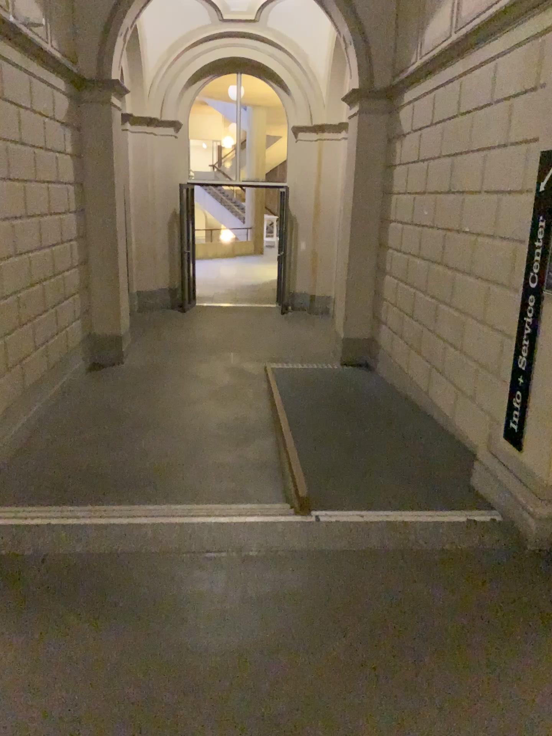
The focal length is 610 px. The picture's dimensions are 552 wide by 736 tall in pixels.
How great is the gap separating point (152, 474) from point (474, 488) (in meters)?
2.24

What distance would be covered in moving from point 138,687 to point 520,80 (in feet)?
12.0

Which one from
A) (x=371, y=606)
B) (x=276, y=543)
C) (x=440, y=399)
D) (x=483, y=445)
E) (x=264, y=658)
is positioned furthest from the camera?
(x=440, y=399)

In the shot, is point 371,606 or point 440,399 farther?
point 440,399

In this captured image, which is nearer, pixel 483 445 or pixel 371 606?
pixel 371 606

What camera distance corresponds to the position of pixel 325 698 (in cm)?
199

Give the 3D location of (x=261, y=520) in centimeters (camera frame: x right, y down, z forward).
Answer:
(-7, 80, 306)

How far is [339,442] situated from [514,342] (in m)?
1.45

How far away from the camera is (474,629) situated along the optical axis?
7.65 ft

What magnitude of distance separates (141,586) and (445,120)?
413 cm

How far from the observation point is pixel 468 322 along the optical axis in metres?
4.25

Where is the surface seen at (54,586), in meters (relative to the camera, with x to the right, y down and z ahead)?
(-0.90, 0.93, 2.51)

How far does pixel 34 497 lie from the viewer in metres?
4.03

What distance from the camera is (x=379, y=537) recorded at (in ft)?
9.64

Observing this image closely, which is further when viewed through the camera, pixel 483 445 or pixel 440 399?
pixel 440 399

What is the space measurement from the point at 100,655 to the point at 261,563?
0.80 m

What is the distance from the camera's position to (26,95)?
15.6 feet

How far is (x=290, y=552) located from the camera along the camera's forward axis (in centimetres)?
280

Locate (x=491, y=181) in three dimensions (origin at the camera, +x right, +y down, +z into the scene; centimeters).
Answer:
(139, -115, 394)

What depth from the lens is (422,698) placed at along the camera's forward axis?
2.01m

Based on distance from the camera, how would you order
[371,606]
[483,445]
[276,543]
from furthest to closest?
1. [483,445]
2. [276,543]
3. [371,606]

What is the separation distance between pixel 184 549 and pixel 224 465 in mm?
1807

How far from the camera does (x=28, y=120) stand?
4.82 metres
